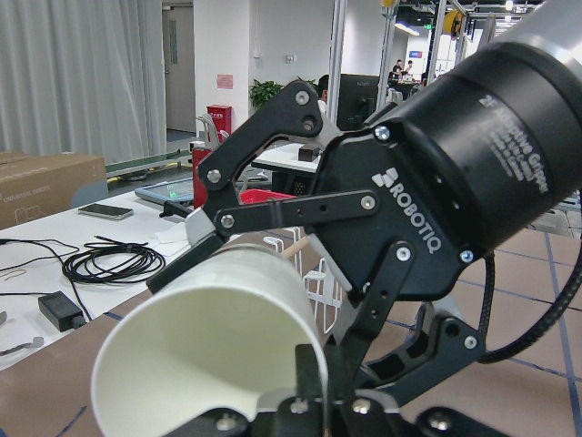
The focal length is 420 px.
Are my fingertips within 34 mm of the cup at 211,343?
No
